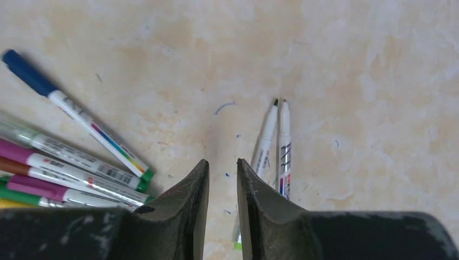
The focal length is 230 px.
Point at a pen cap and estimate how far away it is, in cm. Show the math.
Pixel: (16, 132)
Edges: (10, 141), (19, 123)
Size in the image = sqrt((19 - 10)^2 + (141 - 123)^2) = 20 px
True size: about 1.7 cm
Depth = focal length * true size / size in the image = 230 * 1.7 / 20 = 19.6 cm
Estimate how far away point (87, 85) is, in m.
0.187
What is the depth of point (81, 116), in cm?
18.4
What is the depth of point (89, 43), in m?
0.184
